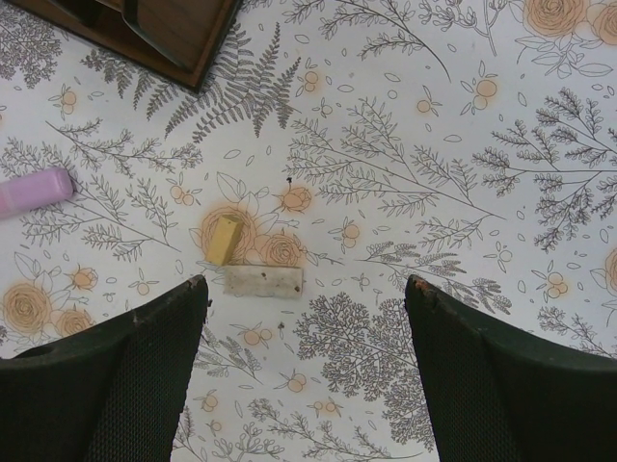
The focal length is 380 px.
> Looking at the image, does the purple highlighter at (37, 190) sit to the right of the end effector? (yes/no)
No.
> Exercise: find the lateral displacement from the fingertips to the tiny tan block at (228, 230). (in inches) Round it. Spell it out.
Left by two inches.
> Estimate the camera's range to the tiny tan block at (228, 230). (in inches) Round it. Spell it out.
Ten inches.
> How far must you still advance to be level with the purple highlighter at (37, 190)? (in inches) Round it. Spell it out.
Four inches.
